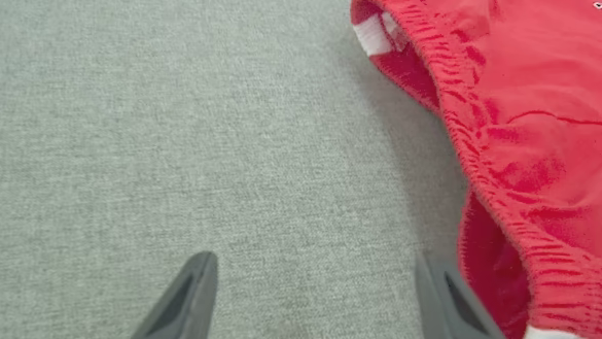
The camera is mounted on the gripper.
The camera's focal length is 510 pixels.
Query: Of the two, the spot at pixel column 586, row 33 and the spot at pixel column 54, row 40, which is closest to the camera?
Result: spot at pixel column 54, row 40
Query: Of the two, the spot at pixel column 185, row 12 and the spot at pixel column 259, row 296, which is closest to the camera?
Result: spot at pixel column 259, row 296
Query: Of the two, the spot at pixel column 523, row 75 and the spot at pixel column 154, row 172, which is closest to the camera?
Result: spot at pixel column 154, row 172
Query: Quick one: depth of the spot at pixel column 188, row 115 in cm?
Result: 20.0
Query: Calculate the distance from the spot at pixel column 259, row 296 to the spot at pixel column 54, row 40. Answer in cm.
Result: 15.1
